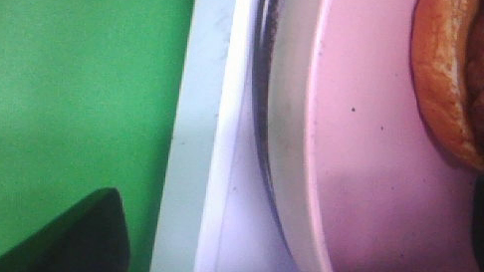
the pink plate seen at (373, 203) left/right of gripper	Right.
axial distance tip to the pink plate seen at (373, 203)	7 cm.
